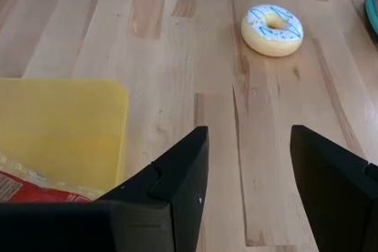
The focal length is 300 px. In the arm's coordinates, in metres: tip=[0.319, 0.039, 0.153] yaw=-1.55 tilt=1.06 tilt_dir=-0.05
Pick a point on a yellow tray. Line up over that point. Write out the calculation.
Yellow tray: pixel (39, 125)
Spot straight below the gripper: (215, 247)
Offset right in the picture ≈ -0.162 m
Offset up in the picture ≈ 0.089 m
Picture right, in the arm's axes = (cos(yaw), sin(yaw)) = (cos(-1.55), sin(-1.55)) = (0.021, -1.000)
Picture up, in the arm's axes = (-sin(yaw), cos(yaw)) = (1.000, 0.021)
Move = offset right × picture right + offset up × picture up = -0.162 × (0.021, -1.000) + 0.089 × (1.000, 0.021) = (0.086, 0.164) m
Target = tip + move = (0.319, 0.039) + (0.086, 0.164) = (0.405, 0.203) m
Length of the move = √(0.086² + 0.164²) = 0.185 m
Lined up before the move (within 0.02 m)? 0.185 ≥ 0.02, so no
